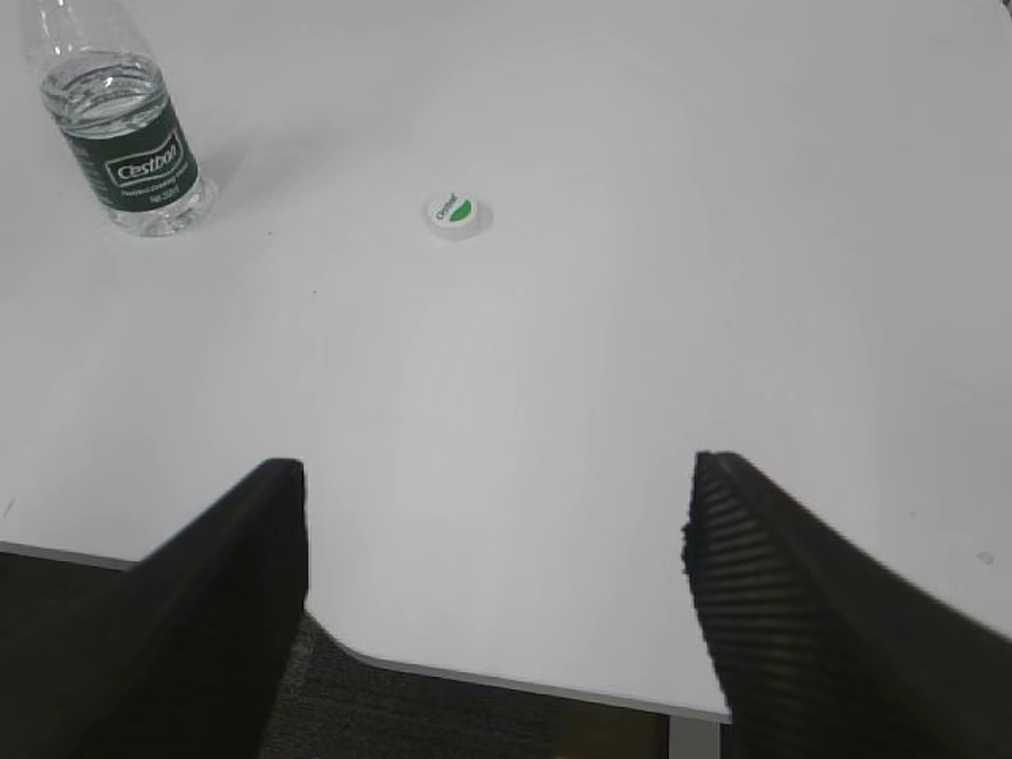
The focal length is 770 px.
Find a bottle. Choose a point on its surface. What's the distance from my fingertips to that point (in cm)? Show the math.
Where the fingertips would meet: pixel (502, 513), depth ≈ 12.1 cm
Bottle: pixel (89, 56), depth ≈ 35.9 cm
Forward = object depth - fingertip depth = 35.9 - 12.1 = 23.8 cm
Right of the fingertips ≈ -19.2 cm
Down from the fingertips ≈ -16.1 cm
Distance = sqrt(forward^2 + right^2 + down^2) = sqrt(23.8^2 + (-19.2)^2 + (-16.1)^2) = 34.6 cm
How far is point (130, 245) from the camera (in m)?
0.47
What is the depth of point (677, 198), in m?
0.50
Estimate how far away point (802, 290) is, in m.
0.46
